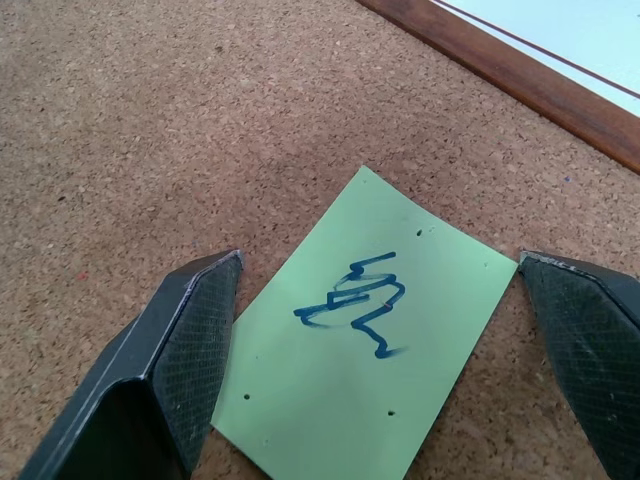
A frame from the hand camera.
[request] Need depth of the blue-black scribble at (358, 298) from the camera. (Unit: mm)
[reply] About 102mm.
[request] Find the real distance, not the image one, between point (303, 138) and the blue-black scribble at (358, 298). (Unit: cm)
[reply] Roughly 5.6cm in a straight line.
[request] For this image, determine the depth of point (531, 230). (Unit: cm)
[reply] I'd estimate 11.0cm.
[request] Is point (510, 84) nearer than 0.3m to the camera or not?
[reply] yes
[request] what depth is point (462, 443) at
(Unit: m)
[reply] I'd say 0.087m.
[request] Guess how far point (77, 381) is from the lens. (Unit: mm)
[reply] It's about 95mm away.
